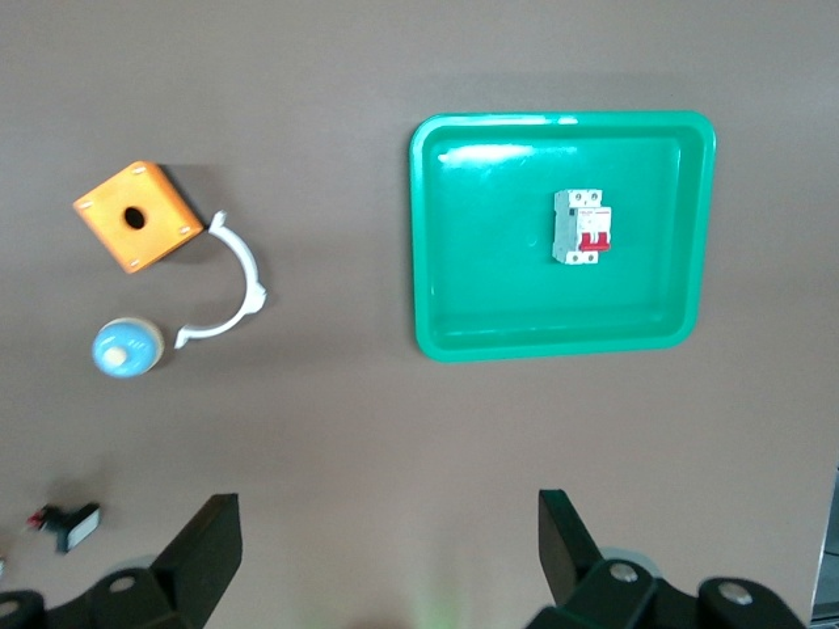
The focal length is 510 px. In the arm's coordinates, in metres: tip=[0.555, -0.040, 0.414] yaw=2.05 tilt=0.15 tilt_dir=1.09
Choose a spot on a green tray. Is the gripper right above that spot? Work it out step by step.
Green tray: at (493, 295)
Spot straight below the gripper: (375, 282)
Gap right in the picture ≈ 0.135 m
Gap up in the picture ≈ -0.020 m
Picture right, in the arm's axes = (cos(yaw), sin(yaw)) = (cos(2.05), sin(2.05)) = (-0.461, 0.887)
Picture up, in the arm's axes = (-sin(yaw), cos(yaw)) = (-0.887, -0.461)
Move = gap right · picture right + gap up · picture up = 0.135 · (-0.461, 0.887) + (-0.020) · (-0.887, -0.461) = (-0.044, 0.129) m
New position = tip + move = (0.555, -0.040) + (-0.044, 0.129) = (0.511, 0.089) m
Distance to move = √((-0.044)² + 0.129²) = 0.136 m
Lined up (within 0.02 m)? 0.136 ≥ 0.02, so no
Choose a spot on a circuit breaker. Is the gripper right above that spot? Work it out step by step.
Circuit breaker: at (584, 222)
Spot straight below the gripper: (375, 282)
Gap right in the picture ≈ 0.211 m
Gap up in the picture ≈ 0.066 m
Picture right, in the arm's axes = (cos(yaw), sin(yaw)) = (cos(2.05), sin(2.05)) = (-0.461, 0.887)
Picture up, in the arm's axes = (-sin(yaw), cos(yaw)) = (-0.887, -0.461)
Move = gap right · picture right + gap up · picture up = 0.211 · (-0.461, 0.887) + 0.066 · (-0.887, -0.461) = (-0.156, 0.157) m
New position = tip + move = (0.555, -0.040) + (-0.156, 0.157) = (0.399, 0.117) m
Distance to move = √((-0.156)² + 0.157²) = 0.221 m
Lined up (within 0.02 m)? 0.221 ≥ 0.02, so no
